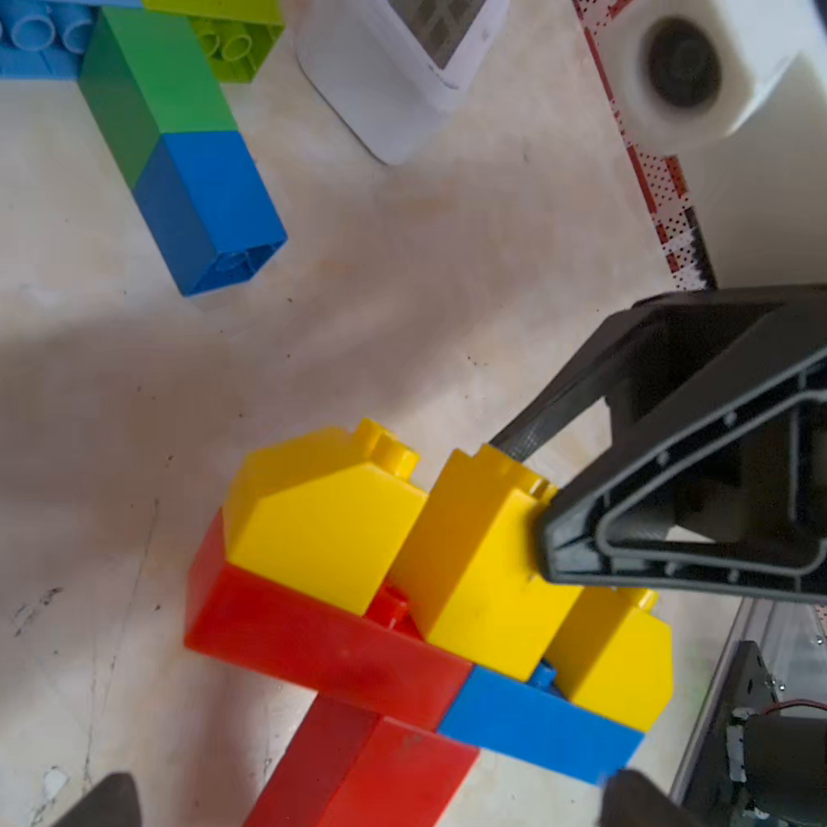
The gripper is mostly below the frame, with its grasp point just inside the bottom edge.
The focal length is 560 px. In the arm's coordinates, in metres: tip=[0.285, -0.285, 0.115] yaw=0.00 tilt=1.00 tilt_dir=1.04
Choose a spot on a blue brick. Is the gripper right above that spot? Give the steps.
Blue brick: pixel (199, 190)
Going straight down, the gripper lands at: (165, 757)
Gap right in the image ≈ -0.022 m, ignoring height (the point only appears right of the landing spot because of the viewpoint)
Gap up in the image ≈ 0.163 m
Image right, in the arm's axes = (cos(yaw), sin(yaw)) = (cos(0.00), sin(0.00)) = (1.000, 0.000)
Image up, in the arm's axes = (-sin(yaw), cos(yaw)) = (0.000, 1.000)
Move = gap right * image right + gap up * image up = -0.022 * (1.000, 0.000) + 0.163 * (0.000, 1.000) = (-0.022, 0.163) m
Goal = tip + move = (0.285, -0.285) + (-0.022, 0.163) = (0.263, -0.122) m
Length of the move = sqrt((-0.022)^2 + 0.163^2) = 0.164 m
Lined up (within 0.02 m)? 0.164 >= 0.02, so no
